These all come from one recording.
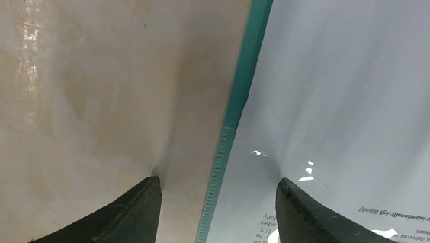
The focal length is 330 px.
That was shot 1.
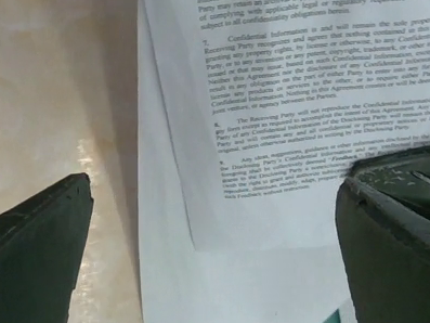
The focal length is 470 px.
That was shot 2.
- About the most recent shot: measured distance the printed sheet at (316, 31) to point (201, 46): 57mm
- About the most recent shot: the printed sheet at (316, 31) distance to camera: 224mm
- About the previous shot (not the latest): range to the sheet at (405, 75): 135mm
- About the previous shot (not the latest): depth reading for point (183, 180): 149mm
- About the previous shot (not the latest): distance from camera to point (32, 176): 144mm
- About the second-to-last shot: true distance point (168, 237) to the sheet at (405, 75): 130mm
